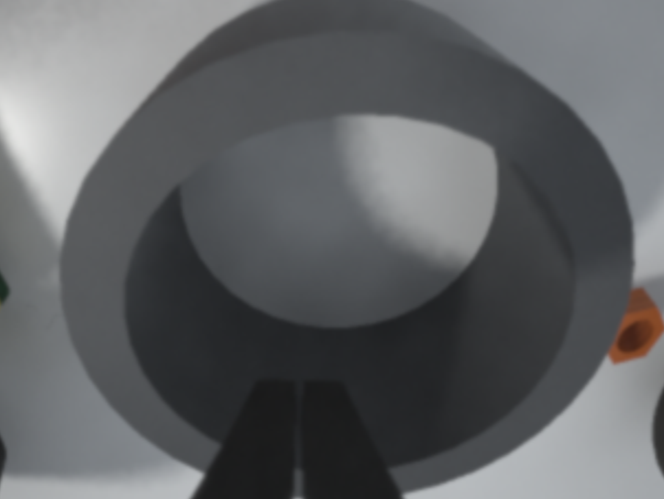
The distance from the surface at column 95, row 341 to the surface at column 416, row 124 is 8.1 centimetres.
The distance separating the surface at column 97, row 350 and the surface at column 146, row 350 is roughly 0.9 centimetres.
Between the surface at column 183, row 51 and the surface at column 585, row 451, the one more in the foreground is the surface at column 183, row 51.
